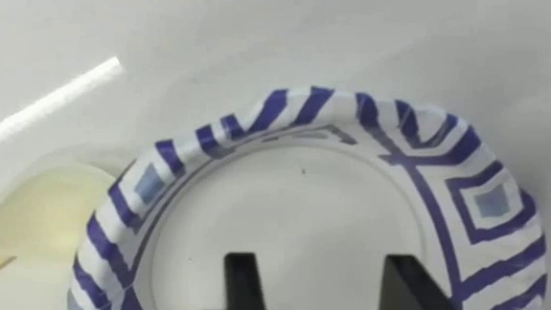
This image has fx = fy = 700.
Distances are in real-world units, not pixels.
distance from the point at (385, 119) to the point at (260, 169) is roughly 54 millimeters
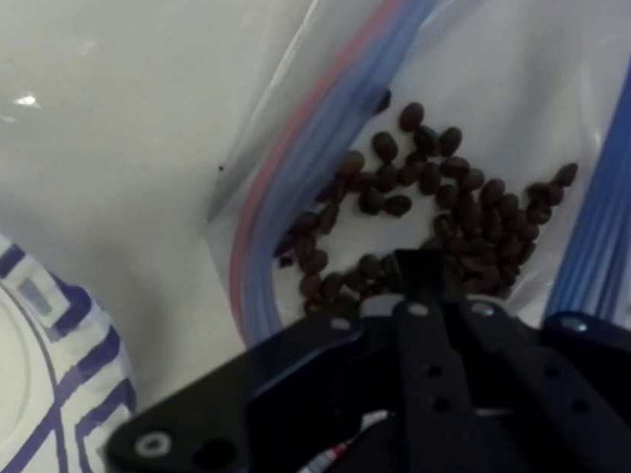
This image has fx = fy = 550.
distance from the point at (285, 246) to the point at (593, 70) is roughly 127 millimeters
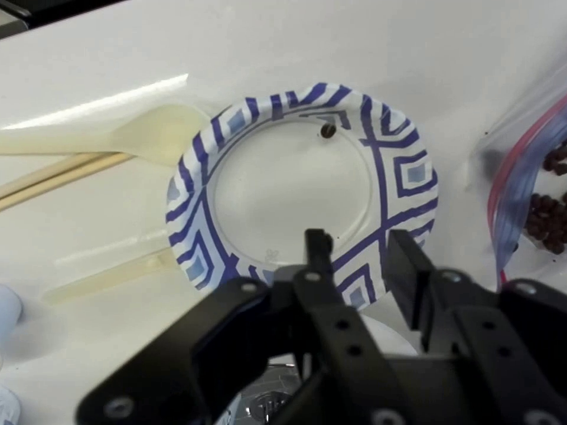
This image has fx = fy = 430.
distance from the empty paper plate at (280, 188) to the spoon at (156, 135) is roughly 78 millimeters
